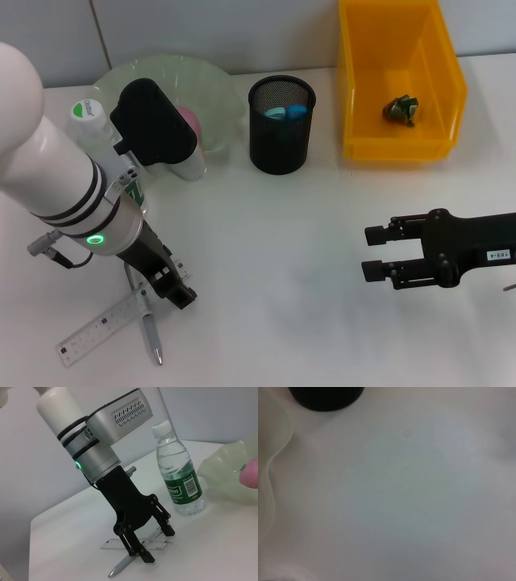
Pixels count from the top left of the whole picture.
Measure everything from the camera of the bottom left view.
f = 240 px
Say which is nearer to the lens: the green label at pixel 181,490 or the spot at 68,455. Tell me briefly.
Should be the green label at pixel 181,490.
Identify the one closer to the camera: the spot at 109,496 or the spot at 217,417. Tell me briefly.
It looks like the spot at 109,496 is nearer.
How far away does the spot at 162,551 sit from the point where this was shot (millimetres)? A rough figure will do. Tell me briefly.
The camera is 403 mm from the spot at 162,551.
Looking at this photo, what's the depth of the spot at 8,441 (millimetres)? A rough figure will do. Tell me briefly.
Its depth is about 747 mm.
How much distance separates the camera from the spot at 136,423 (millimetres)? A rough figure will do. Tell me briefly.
Somewhere near 304 mm.
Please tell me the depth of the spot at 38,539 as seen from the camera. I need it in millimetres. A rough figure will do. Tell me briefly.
Somewhere near 647 mm.
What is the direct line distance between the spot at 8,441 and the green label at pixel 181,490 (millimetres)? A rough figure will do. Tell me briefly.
They're about 574 mm apart.
